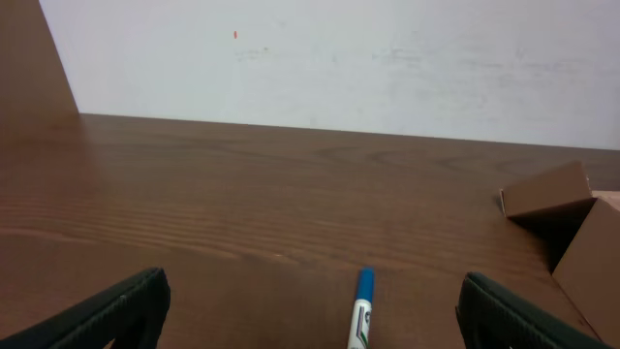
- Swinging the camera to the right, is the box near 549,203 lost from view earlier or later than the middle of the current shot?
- later
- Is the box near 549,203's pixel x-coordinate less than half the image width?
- no
